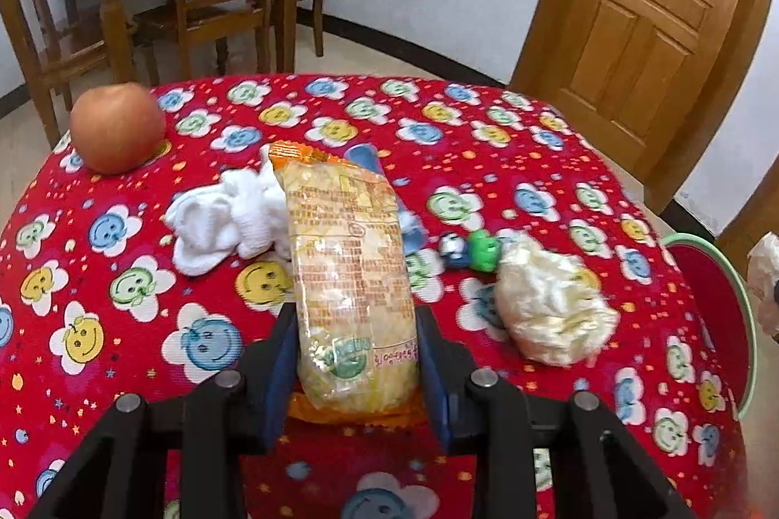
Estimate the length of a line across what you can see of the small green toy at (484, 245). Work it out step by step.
True size: about 2.4 cm
Opposite edges: (484, 229), (484, 272)
Apparent size = 272 - 229 = 43 px
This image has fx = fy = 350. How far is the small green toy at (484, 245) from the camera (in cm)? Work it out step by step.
Depth = focal length * true size / apparent size = 350 * 2.4 / 43 = 19.5 cm
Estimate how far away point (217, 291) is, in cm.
16.0
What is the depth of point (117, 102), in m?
0.184
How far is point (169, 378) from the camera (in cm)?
12.7
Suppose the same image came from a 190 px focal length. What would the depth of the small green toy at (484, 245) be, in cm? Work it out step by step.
Depth = focal length * true size / apparent size = 190 * 2.4 / 43 = 10.6 cm
